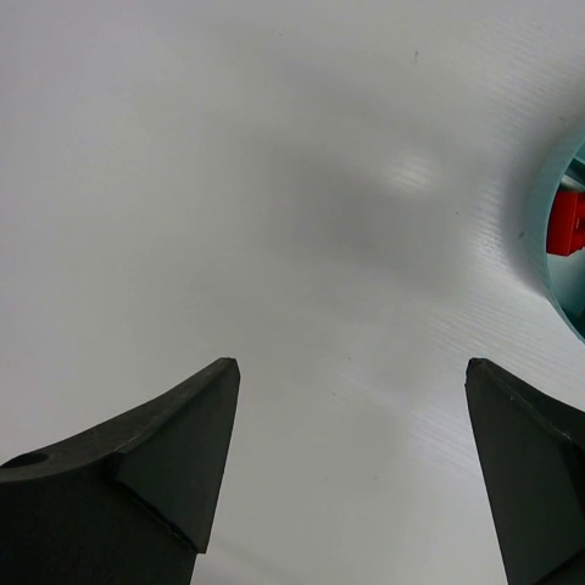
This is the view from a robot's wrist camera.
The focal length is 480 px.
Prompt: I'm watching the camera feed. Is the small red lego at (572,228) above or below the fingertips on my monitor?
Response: above

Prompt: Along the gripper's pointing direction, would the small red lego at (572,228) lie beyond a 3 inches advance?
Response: yep

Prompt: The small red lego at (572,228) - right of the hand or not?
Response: yep

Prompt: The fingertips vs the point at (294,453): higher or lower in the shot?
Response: higher

